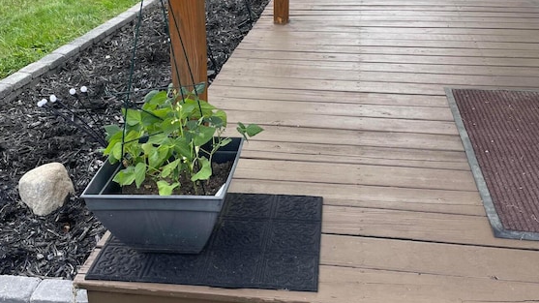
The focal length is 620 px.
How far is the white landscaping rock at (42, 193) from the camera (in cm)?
229.3
